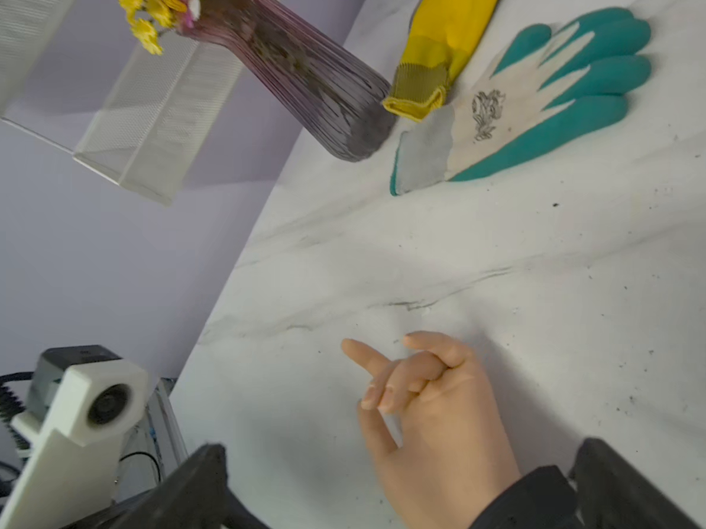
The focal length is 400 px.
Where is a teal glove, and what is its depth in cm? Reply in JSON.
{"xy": [547, 93], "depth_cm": 29.0}
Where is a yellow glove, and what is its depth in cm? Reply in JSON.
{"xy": [456, 6], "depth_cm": 42.7}
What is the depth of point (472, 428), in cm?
21.2
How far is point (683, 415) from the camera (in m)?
0.19
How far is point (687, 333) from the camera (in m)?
0.20
